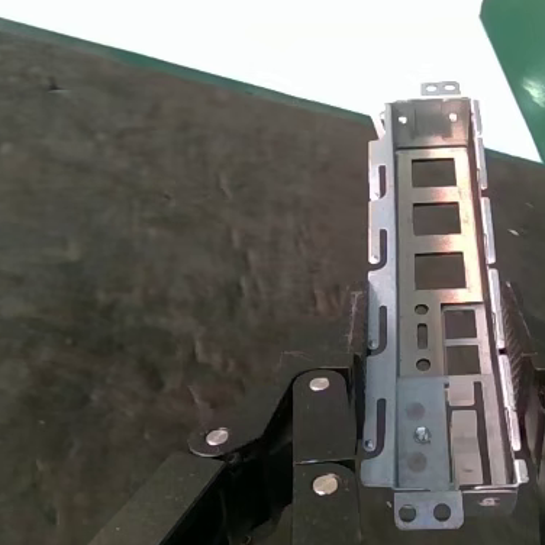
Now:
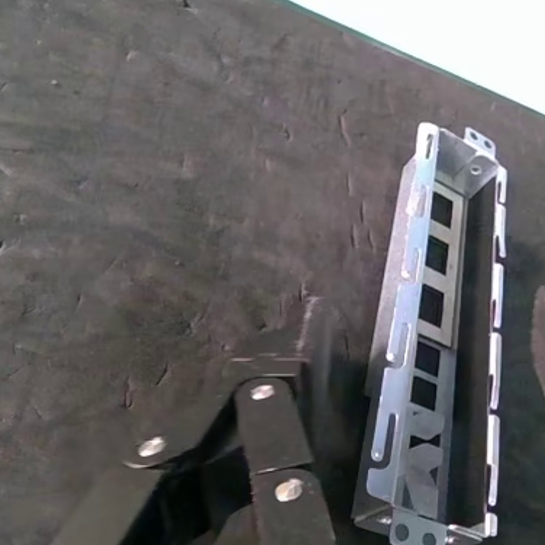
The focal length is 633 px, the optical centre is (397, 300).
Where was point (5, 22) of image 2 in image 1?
out of view
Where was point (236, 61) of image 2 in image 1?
[111, 135]
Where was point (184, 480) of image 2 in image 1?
on the gripper
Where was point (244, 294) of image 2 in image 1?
[139, 362]
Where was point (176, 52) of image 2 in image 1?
[49, 137]
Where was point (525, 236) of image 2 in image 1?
hidden
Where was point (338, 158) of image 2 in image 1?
[219, 214]
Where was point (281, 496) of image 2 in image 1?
on the gripper
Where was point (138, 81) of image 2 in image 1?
[14, 173]
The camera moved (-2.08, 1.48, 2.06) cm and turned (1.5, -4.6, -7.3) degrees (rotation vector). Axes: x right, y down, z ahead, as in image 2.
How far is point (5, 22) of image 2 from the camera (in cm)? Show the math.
Match in image 1: out of view, so can't triangulate
Depth by eye: about 16.0 cm
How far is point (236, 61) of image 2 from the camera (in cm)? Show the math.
Match in image 1: (111, 135)
Lens distortion: small
Without the rotation = (111, 135) rotated by (-1.5, 4.6, 7.3) degrees = (193, 127)
Shift in y = 127 - 61 = 66 px
Pixels from centre = 127 - 300 = -173 px
Depth = (focal length * move down - pixels from centre * move ahead) / shift = (633 * 1.48 - (-173) * 2.06) / 66 = (936.84 - (-356.38)) / 66 = 1293.22 / 66 = 19.6 cm
